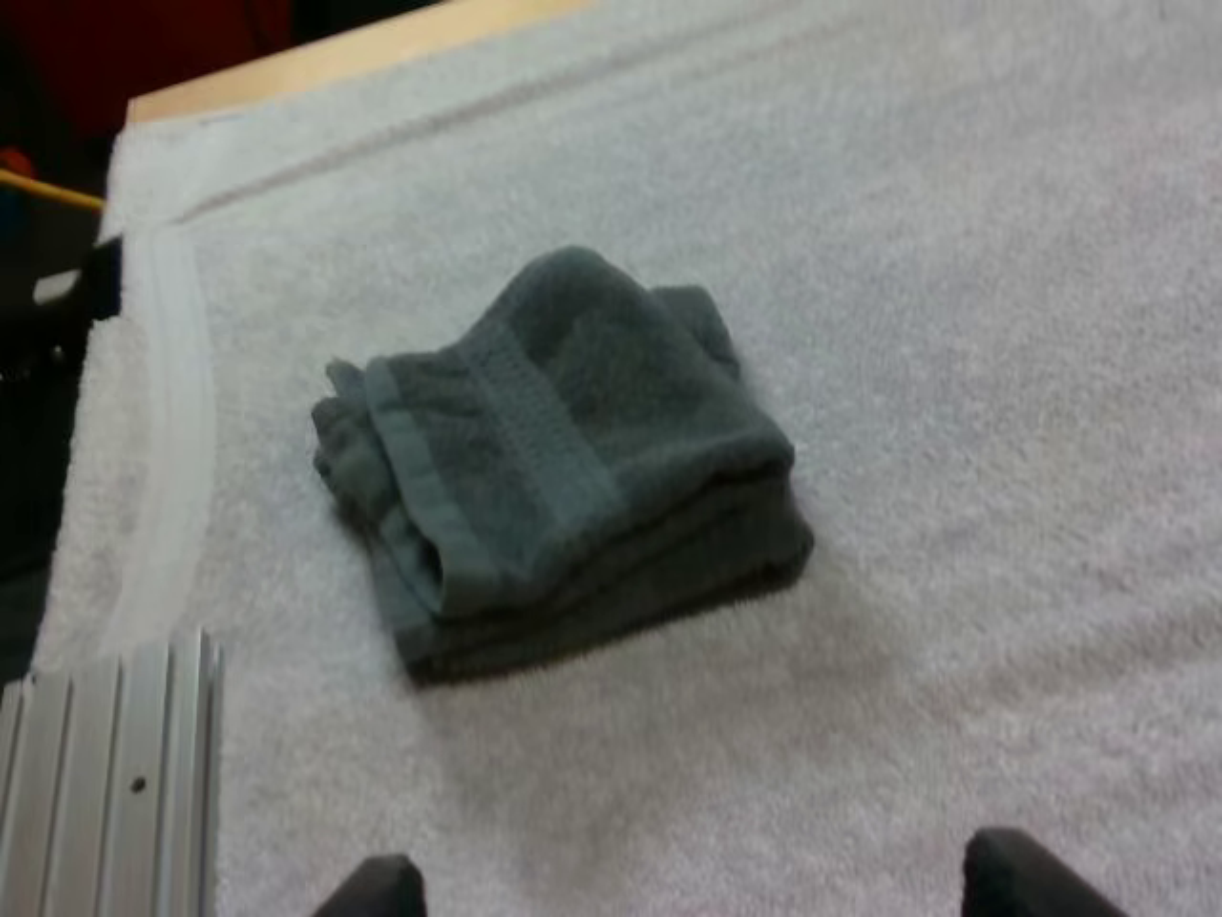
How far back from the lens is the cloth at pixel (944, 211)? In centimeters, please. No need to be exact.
45 centimeters.
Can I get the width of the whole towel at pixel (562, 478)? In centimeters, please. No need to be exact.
14 centimeters.
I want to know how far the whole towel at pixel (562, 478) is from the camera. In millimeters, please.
387 millimeters.
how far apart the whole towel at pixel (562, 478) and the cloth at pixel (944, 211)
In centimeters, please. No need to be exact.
18 centimeters.
